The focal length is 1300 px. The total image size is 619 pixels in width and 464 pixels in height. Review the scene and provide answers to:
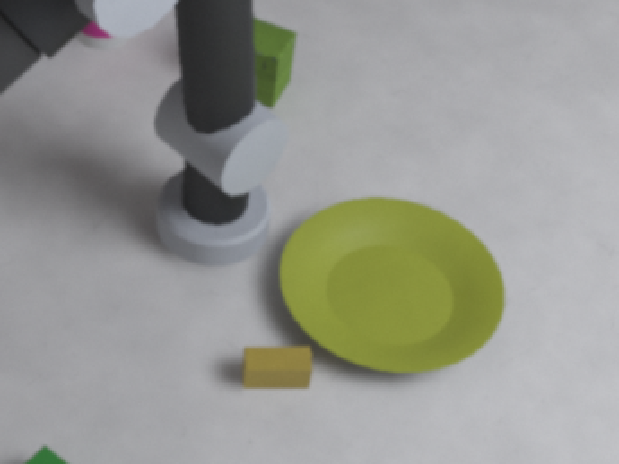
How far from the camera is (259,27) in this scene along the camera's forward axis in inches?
51.57

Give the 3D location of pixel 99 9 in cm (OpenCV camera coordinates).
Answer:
(-12.6, -13.3, 78.4)

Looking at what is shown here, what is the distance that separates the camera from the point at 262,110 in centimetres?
109.6

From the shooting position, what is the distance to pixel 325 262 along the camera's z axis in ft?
3.91

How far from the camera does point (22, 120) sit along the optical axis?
50.32 inches

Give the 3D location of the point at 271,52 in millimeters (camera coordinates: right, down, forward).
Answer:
(-37, -177, 1286)

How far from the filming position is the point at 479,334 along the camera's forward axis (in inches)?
44.82

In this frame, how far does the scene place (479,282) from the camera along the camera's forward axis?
1.19 m

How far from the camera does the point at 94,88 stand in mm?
1321

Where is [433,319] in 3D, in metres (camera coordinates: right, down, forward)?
(0.111, 0.079, 1.163)

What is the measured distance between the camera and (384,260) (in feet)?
3.95

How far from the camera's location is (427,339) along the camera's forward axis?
114.7cm
